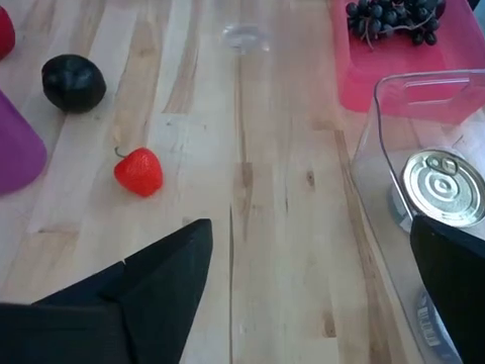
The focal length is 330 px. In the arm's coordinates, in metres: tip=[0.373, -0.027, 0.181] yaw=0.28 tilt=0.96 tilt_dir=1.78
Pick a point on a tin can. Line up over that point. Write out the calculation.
Tin can: pixel (444, 183)
Spot straight below the gripper: (279, 332)
Error right in the picture ≈ 0.153 m
Error up in the picture ≈ 0.128 m
Picture right, in the arm's axes = (cos(yaw), sin(yaw)) = (cos(0.28), sin(0.28)) = (0.961, 0.276)
Picture up, in the arm's axes = (-sin(yaw), cos(yaw)) = (-0.276, 0.961)
Move = error right × picture right + error up × picture up = 0.153 × (0.961, 0.276) + 0.128 × (-0.276, 0.961) = (0.112, 0.165) m
New position = tip + move = (0.373, -0.027) + (0.112, 0.165) = (0.485, 0.138) m
Distance to move = √(0.112² + 0.165²) = 0.199 m
Already lined up (within 0.02 m)? 0.199 ≥ 0.02, so no
